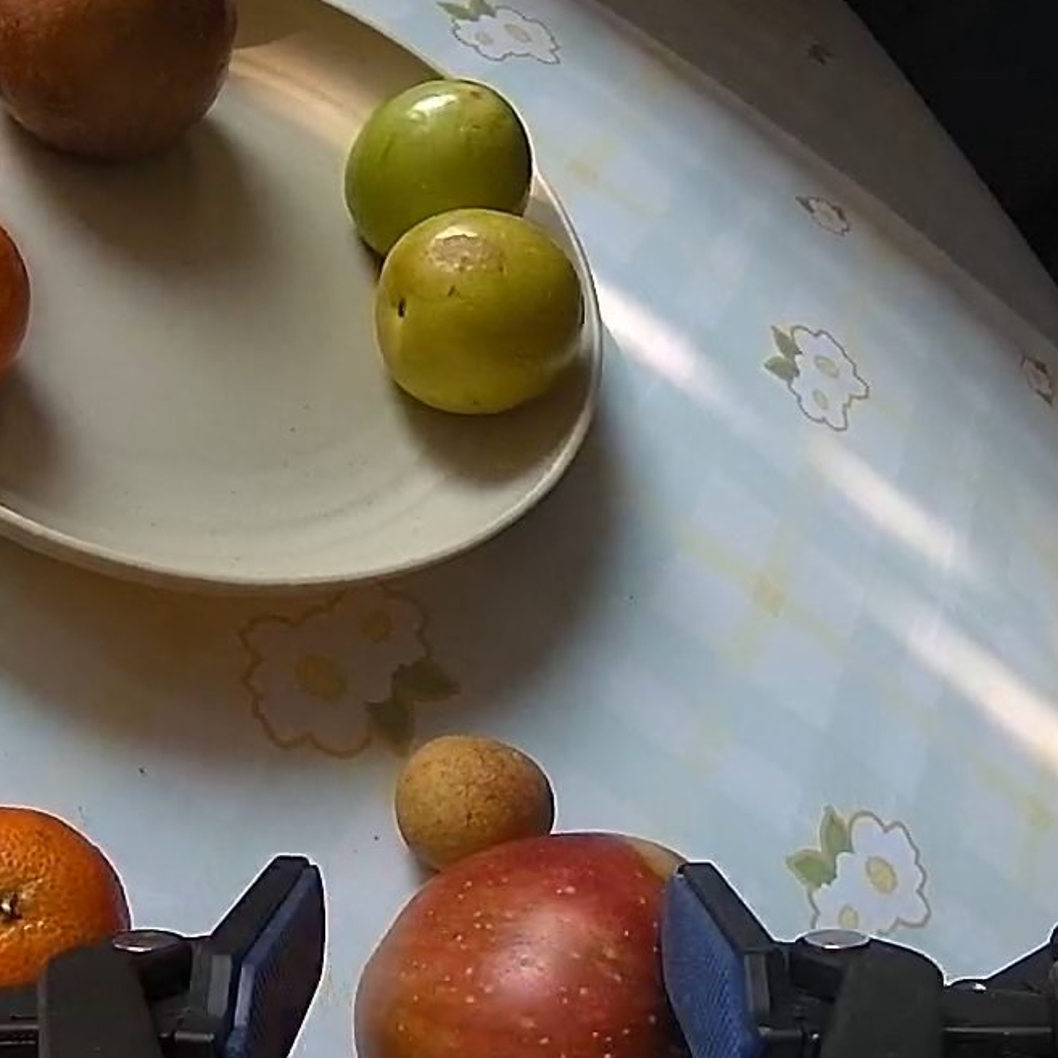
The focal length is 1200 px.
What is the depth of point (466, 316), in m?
0.228
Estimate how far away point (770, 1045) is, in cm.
9.6
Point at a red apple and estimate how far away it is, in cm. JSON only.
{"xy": [530, 1028], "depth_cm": 13.3}
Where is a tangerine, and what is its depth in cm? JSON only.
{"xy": [7, 899], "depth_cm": 14.4}
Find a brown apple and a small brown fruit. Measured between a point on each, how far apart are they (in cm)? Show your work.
Brown apple: pixel (111, 21), depth ≈ 21.0 cm
Small brown fruit: pixel (474, 802), depth ≈ 19.3 cm
Gap in the image plane ≈ 16.4 cm
Depth gap = 21.0 - 19.3 = 1.7 cm
Straight-line distance = √(gap in the image plane² + depth gap²) = √(16.4² + 1.7²) = 16.5 cm
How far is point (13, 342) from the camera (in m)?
0.194
